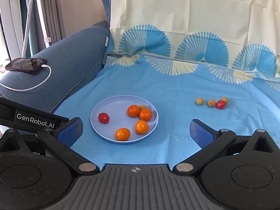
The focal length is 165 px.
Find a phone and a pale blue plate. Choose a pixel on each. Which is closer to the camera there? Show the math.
Phone: pixel (27, 64), depth ≈ 43.6 cm
Pale blue plate: pixel (116, 105), depth ≈ 52.8 cm
Comparison: 43.6 < 52.8
Closer: phone
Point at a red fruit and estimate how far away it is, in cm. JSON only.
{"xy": [103, 117], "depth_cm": 46.1}
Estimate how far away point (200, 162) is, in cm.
6.0
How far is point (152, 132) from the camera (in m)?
0.41
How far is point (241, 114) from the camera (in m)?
0.47
